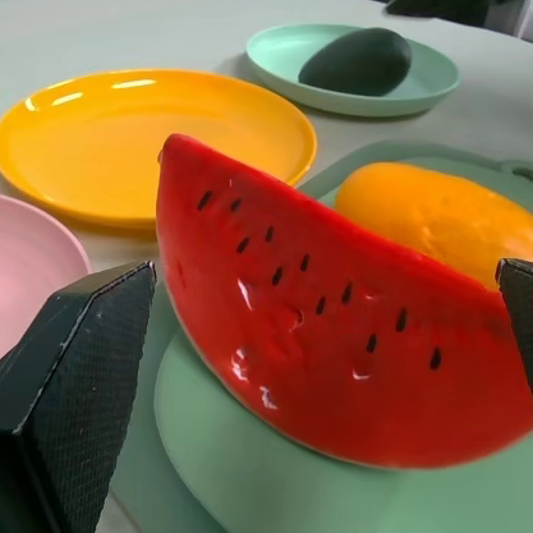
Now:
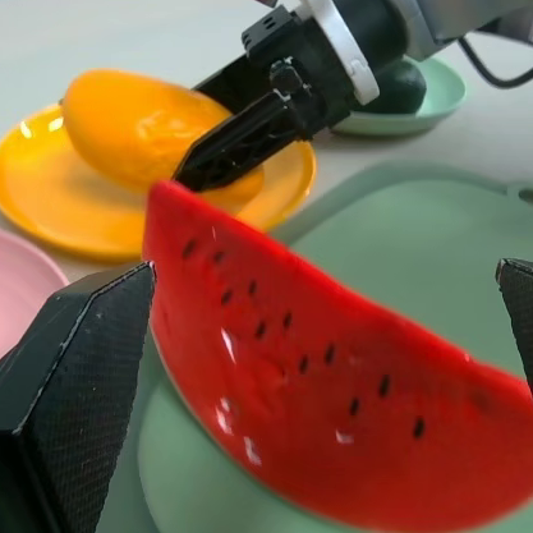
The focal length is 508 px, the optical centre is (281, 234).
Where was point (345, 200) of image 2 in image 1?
[346, 175]
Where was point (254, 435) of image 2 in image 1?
[270, 381]
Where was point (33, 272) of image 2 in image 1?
[43, 237]
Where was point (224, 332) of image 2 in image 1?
[240, 281]
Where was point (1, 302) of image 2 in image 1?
[10, 266]
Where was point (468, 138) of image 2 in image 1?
[462, 120]
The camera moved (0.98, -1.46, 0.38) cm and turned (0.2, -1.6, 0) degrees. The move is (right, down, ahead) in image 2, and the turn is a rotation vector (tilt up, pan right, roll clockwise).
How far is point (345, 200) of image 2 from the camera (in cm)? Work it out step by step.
Same point in image 1: (346, 175)
Lens distortion: small
Without the rotation = (346, 175) rotated by (-0.2, 1.6, 0) degrees = (360, 177)
Disparity in y = 177 − 200 = -23 px
Pixels from centre = 177 − 234 = -57 px
Depth = (focal length × move down − pixels from centre × move ahead) ÷ disparity = (508 × (-1.46) − (-57) × 0.38) ÷ (-23) = (-741.68 − (-21.66)) ÷ (-23) = -720.02 ÷ (-23) = 31.3 cm
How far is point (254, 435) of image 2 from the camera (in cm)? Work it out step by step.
Same point in image 1: (270, 381)
Lens distortion: small
Without the rotation = (270, 381) rotated by (-0.2, 1.6, 0) degrees = (284, 383)
Disparity in y = 383 − 435 = -52 px
Pixels from centre = 383 − 234 = 149 px
Depth = (focal length × move down − pixels from centre × move ahead) ÷ disparity = (508 × (-1.46) − 149 × 0.38) ÷ (-52) = (-741.68 − 56.62) ÷ (-52) = -798.3 ÷ (-52) = 15.4 cm
